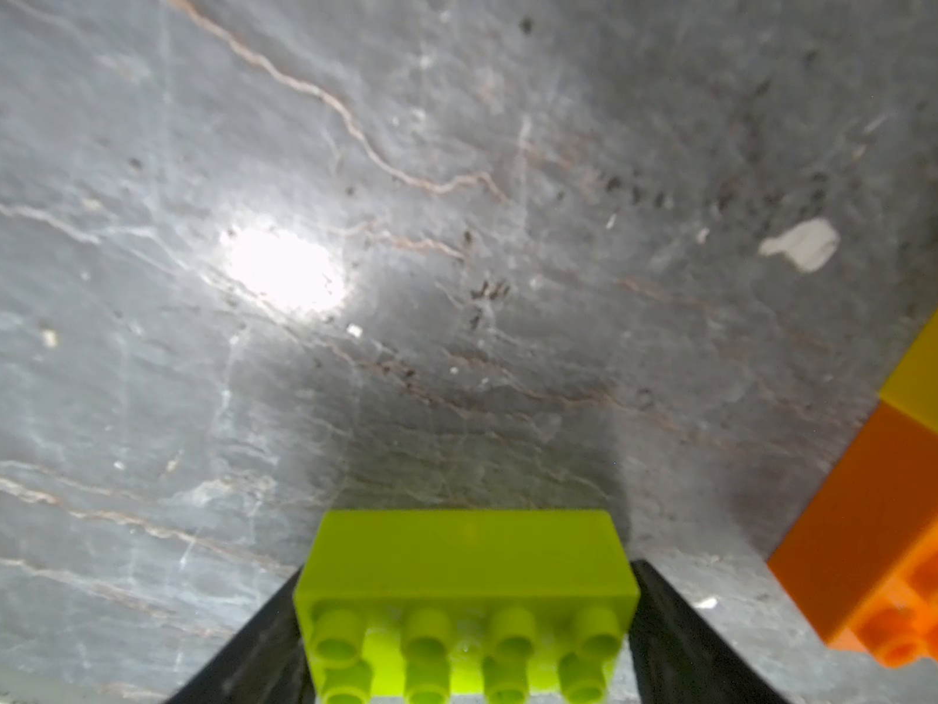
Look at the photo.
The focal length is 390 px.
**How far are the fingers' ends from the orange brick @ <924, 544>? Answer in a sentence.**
The distance separating the orange brick @ <924, 544> from the fingertips is 3.4 in.

